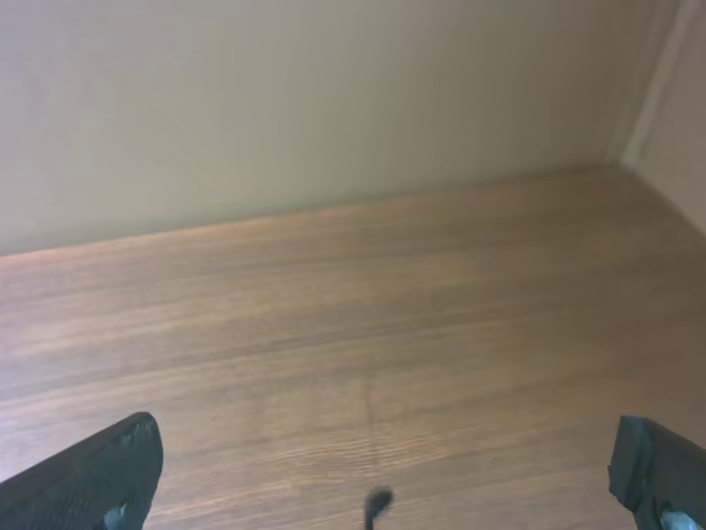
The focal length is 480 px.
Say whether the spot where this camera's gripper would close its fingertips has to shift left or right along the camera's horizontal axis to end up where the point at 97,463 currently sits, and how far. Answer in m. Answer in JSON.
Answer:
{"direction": "left", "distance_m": 0.047}

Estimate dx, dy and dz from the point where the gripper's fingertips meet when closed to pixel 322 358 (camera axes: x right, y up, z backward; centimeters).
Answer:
(-3.8, -6.2, -40.4)

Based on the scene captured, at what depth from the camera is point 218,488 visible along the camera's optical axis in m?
0.41

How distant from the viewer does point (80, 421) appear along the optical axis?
0.47 metres

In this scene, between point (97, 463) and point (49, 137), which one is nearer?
point (97, 463)

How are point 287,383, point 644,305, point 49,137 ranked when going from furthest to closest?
point 49,137 → point 644,305 → point 287,383

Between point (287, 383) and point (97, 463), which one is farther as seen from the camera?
point (287, 383)

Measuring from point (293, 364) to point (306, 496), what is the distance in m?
0.14

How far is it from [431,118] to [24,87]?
465 mm

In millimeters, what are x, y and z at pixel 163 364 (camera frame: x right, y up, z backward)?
(-193, -102, -508)

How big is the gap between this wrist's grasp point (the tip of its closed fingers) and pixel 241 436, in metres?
0.38

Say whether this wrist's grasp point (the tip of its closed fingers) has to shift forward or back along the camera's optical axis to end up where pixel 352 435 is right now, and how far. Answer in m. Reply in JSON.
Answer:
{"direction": "forward", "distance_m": 0.340}

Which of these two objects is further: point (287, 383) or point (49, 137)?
point (49, 137)

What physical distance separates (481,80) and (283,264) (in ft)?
1.15

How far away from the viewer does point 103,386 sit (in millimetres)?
494

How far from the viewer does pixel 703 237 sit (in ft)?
1.94

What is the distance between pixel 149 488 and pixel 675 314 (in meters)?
0.57

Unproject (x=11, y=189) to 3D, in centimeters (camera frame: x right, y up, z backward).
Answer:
(-40.9, 9.1, -60.6)

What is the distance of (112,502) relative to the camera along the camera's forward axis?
83 mm

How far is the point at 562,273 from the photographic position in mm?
562

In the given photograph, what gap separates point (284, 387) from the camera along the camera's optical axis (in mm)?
477

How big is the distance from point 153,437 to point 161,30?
52.9 cm

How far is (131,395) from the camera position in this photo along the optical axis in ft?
1.59

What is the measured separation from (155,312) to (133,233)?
0.17 meters

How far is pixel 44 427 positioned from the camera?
46.6cm

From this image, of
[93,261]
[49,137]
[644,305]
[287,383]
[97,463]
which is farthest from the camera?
[93,261]

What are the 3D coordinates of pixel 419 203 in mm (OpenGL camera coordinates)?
(97, 88, -680)
